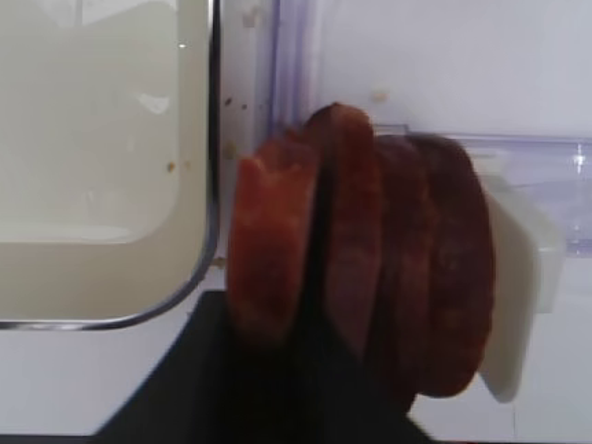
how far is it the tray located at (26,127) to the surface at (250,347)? 9.8 centimetres
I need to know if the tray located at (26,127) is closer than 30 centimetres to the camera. Yes
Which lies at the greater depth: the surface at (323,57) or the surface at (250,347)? The surface at (323,57)
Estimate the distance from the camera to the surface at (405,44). 16.7 centimetres
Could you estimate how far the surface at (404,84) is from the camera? 17.1 centimetres
